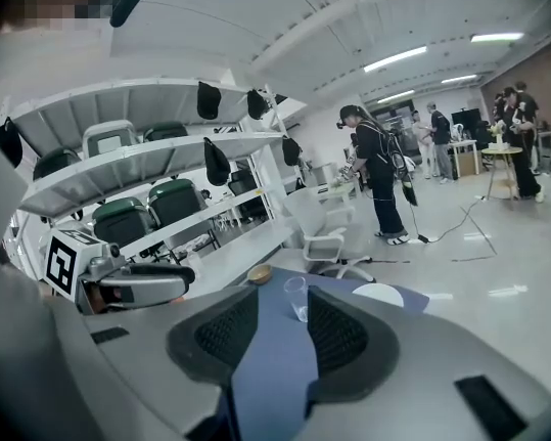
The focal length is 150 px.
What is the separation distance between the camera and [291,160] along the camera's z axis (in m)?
1.37

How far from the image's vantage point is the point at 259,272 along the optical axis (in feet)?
2.34

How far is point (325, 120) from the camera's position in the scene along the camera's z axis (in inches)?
164.18

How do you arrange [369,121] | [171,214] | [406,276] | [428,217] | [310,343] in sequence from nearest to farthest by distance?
1. [310,343]
2. [171,214]
3. [406,276]
4. [369,121]
5. [428,217]

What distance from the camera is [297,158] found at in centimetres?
137.1

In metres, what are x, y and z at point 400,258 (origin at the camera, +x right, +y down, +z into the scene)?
(1.196, 0.383, 1.208)

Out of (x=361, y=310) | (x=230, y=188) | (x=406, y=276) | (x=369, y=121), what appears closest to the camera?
(x=361, y=310)

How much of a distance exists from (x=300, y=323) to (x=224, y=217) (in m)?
4.40

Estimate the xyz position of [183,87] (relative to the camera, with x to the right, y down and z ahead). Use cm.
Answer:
(-61.8, -85.2, 72.5)

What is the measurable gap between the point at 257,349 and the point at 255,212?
2.01 meters

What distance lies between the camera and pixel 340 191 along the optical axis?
1.43 metres

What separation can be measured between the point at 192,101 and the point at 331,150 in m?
4.54

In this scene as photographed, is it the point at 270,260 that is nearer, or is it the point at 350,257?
the point at 350,257

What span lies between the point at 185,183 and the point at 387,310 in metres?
1.05

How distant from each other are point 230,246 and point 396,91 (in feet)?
19.20

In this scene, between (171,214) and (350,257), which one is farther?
(350,257)

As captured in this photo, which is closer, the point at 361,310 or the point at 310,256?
the point at 361,310

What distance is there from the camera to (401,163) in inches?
42.25

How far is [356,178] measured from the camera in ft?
5.48

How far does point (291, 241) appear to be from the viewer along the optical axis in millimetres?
1983

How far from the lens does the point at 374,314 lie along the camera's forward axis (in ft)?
0.20

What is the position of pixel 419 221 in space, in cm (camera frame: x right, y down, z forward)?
(190.0, 3.7, 155.7)

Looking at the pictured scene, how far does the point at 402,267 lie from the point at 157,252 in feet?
14.30
